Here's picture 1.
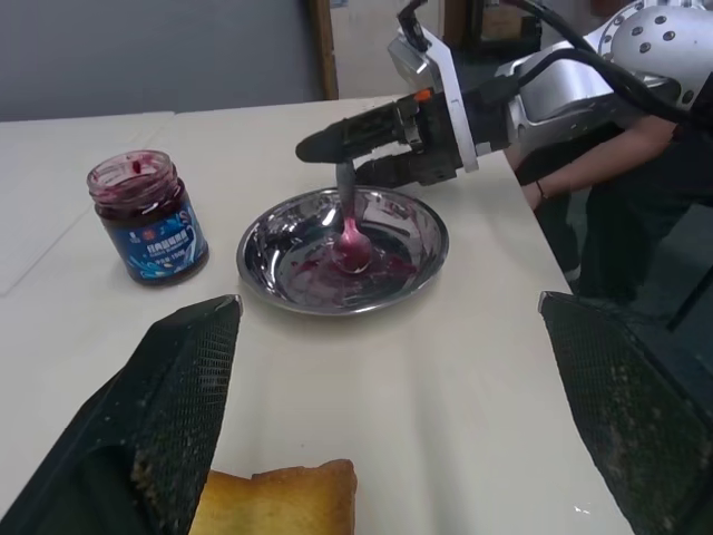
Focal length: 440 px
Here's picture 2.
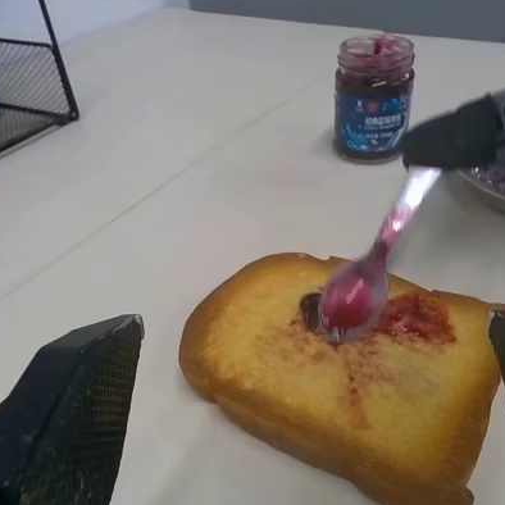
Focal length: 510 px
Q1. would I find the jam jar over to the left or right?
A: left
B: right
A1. B

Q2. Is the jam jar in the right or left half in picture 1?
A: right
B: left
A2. B

